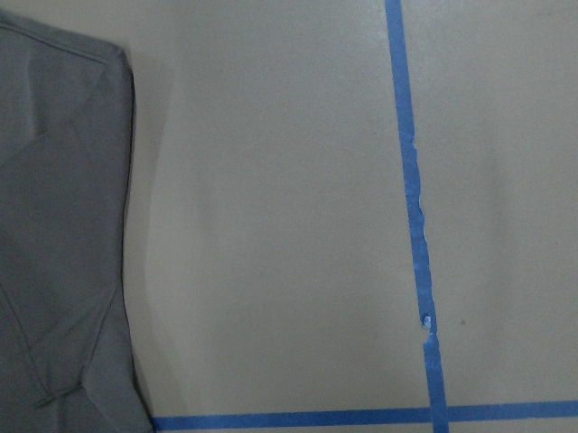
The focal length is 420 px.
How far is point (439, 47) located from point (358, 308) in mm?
178

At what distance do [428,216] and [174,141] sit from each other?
0.600 ft

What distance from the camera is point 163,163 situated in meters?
0.301

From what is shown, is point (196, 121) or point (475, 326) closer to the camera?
point (475, 326)

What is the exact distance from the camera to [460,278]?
0.871 feet

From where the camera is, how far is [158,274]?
29.9 centimetres

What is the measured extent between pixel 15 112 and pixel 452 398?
0.375 metres

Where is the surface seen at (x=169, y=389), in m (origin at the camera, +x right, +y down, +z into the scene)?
(-0.085, 0.123, 0.295)

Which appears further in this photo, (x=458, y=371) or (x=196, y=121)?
(x=196, y=121)

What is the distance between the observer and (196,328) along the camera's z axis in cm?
29.3

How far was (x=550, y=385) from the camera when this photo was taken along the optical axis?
10.06 inches

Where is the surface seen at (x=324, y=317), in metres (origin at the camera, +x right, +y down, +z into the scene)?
(0.023, 0.069, 0.279)

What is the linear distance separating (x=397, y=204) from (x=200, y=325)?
0.159 metres

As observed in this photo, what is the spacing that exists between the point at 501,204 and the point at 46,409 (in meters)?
0.352

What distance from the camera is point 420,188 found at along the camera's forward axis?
271 mm

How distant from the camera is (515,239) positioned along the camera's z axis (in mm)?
261

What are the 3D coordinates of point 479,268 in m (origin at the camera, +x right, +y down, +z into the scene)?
(0.119, 0.034, 0.264)

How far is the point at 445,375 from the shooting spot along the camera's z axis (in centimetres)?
26.6

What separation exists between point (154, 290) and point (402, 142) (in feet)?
0.656

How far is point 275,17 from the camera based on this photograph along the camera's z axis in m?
0.289

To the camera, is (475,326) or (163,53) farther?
(163,53)
